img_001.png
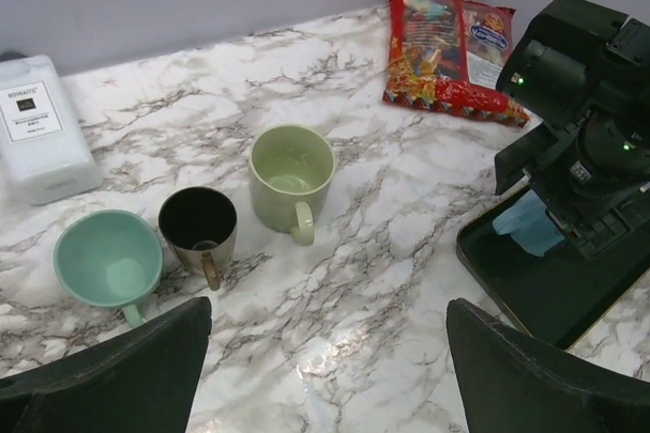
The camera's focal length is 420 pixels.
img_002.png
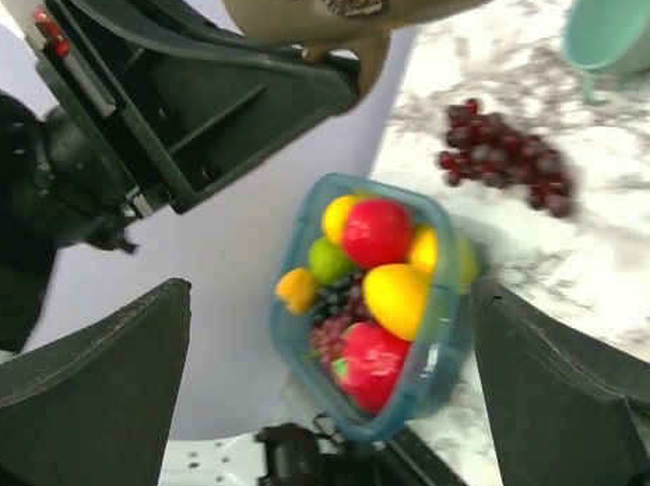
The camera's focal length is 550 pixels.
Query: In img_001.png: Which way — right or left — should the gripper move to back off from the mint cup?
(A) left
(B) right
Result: (B) right
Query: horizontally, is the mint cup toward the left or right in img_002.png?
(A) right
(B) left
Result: (A) right
